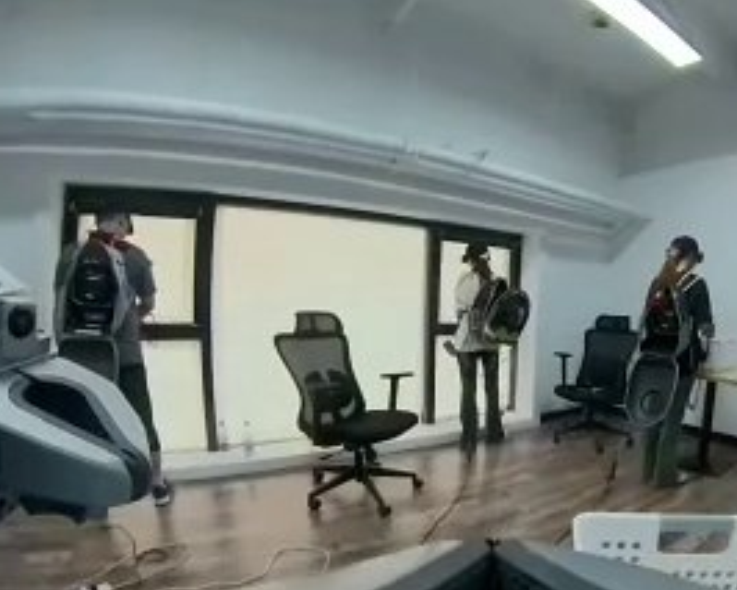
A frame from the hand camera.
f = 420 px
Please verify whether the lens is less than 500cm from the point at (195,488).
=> yep
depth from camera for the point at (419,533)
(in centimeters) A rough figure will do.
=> I'd estimate 190cm.
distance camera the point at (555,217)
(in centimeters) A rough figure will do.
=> The camera is 356cm from the point at (555,217).
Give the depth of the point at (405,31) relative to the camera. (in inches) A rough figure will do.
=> The point at (405,31) sits about 119in away.
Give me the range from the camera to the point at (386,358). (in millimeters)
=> Around 3417mm.
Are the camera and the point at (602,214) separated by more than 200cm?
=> yep
